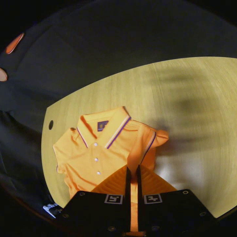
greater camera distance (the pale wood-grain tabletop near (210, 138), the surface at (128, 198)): the pale wood-grain tabletop near (210, 138)
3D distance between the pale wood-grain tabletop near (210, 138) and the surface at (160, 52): 28.4 cm
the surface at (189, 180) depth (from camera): 14.0 cm
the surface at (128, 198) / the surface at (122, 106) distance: 24.9 cm
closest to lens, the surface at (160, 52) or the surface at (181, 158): the surface at (181, 158)
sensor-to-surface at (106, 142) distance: 25.7 cm
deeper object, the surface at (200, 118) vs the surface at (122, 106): the surface at (122, 106)
